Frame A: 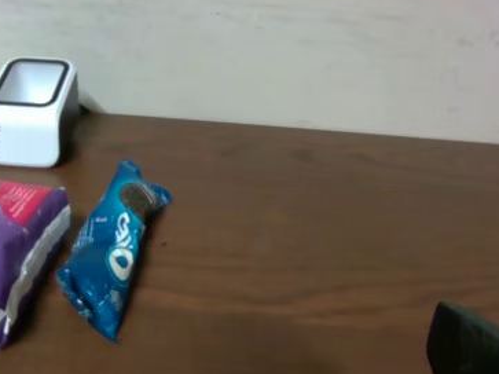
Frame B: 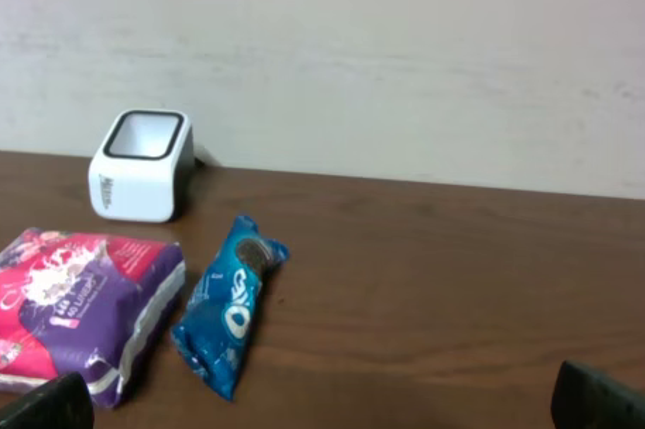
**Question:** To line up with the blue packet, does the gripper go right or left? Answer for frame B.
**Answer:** Left

